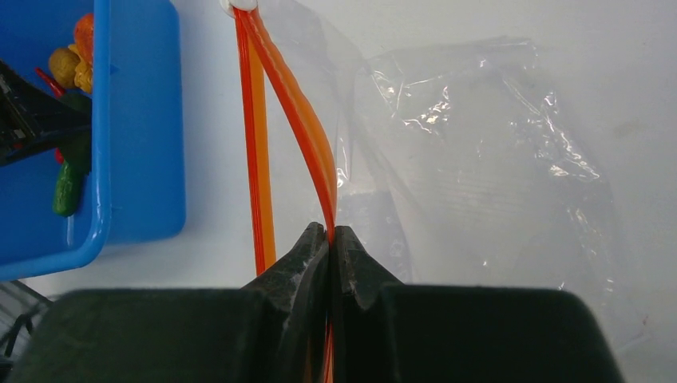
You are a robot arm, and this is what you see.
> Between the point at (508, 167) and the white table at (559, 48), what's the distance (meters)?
0.107
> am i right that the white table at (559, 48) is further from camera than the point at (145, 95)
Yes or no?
no
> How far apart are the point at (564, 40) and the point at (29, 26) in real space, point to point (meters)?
0.685
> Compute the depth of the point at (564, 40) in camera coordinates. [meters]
0.282
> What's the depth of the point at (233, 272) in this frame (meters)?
0.388
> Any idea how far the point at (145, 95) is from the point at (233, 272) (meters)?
0.227
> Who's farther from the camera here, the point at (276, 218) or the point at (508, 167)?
point at (276, 218)
